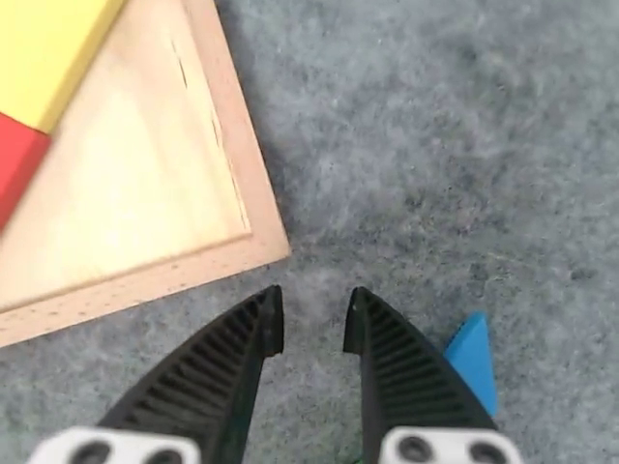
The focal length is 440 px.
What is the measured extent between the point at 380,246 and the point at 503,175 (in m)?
0.051

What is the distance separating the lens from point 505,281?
0.158m

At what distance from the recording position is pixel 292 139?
0.152 meters

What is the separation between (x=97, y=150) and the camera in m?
0.143

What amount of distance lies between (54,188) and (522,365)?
0.172 meters

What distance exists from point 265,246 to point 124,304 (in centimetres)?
4.7

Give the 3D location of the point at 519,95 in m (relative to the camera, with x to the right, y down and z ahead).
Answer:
(0.077, -0.047, 0.158)

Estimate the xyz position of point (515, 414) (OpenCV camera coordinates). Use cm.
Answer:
(7.6, 6.7, 15.9)

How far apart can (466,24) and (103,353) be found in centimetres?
16.9

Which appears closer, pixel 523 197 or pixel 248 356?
pixel 248 356

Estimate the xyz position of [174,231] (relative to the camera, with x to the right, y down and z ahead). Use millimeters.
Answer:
(-43, 2, 145)

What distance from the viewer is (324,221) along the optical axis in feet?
0.500

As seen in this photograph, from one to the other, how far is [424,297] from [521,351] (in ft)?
0.135

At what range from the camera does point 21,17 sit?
0.132 meters

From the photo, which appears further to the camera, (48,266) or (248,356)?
(48,266)

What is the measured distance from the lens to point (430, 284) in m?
0.156

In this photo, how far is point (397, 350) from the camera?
0.337 ft

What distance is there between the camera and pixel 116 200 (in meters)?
0.144

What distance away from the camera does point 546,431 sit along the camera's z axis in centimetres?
16.0

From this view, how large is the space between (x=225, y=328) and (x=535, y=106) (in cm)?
13.3
